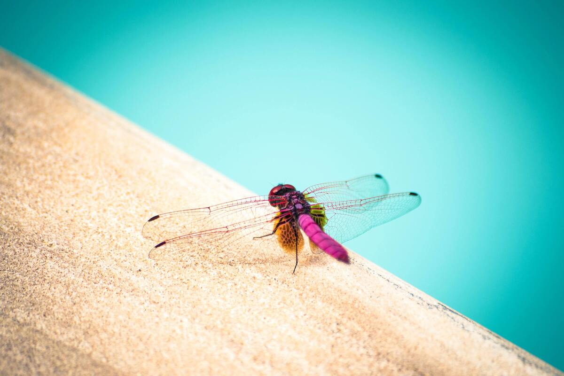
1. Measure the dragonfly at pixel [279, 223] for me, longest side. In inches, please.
2.3 inches
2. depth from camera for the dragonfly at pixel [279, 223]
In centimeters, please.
6.7 centimeters
